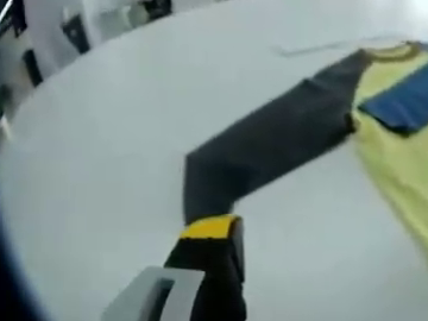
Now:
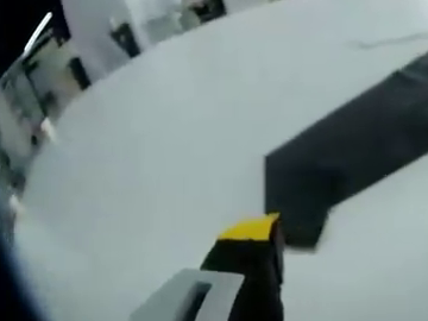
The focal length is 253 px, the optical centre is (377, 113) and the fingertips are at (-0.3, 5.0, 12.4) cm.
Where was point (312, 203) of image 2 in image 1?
[223, 201]
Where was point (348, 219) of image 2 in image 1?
[249, 214]
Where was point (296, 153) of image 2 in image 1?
[212, 153]
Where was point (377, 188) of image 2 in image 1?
[274, 187]
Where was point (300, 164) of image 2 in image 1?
[214, 164]
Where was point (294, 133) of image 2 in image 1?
[214, 133]
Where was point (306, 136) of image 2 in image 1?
[221, 138]
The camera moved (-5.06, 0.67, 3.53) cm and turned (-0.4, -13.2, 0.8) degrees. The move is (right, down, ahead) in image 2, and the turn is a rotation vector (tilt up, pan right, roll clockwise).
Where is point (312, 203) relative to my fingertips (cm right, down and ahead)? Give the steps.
Same point in image 1: (223, 201)
Lens distortion: too large to triangulate
Depth by eye: about 21.9 cm
Right of the camera: about -6.0 cm
Down from the camera: about 8.3 cm
Offset = (right, down, depth) - fingertips = (-6.0, 8.3, 21.9) - (-0.3, 5.0, 12.4) = (-5.7, 3.3, 9.5) cm
Between the fingers? no
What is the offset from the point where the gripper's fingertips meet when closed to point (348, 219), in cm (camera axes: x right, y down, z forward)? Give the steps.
Same point in image 1: (249, 214)
Lens distortion: too large to triangulate
Depth by eye: about 20.7 cm
Right of the camera: about -2.5 cm
Down from the camera: about 9.2 cm
Offset = (right, down, depth) - fingertips = (-2.5, 9.2, 20.7) - (-0.3, 5.0, 12.4) = (-2.2, 4.2, 8.3) cm
Between the fingers? no
